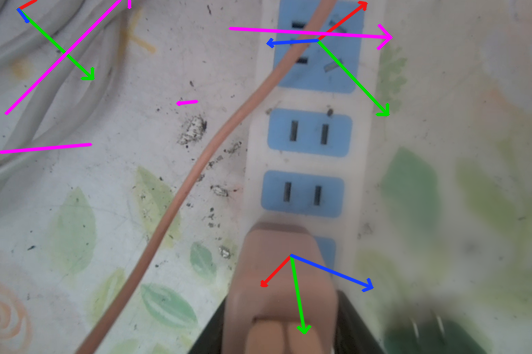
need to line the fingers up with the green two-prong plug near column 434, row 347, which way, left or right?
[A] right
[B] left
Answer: A
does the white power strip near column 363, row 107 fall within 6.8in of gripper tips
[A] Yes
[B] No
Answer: A
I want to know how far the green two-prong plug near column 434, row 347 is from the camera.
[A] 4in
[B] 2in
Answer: A
